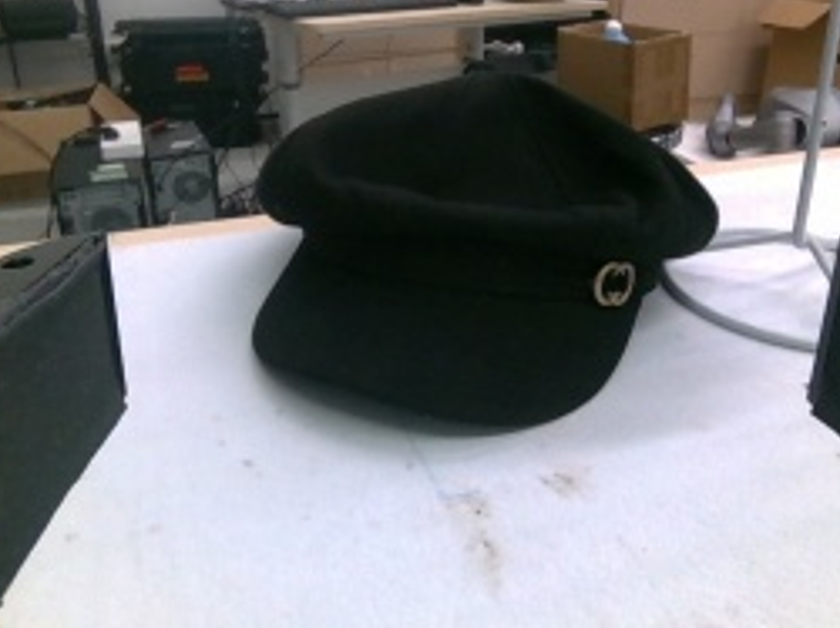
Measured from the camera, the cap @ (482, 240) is 29.9 cm away.
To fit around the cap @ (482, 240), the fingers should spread 18.6 cm.
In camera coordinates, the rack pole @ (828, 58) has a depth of 34.3 cm.
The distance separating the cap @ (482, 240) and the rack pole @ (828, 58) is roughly 19.5 cm.
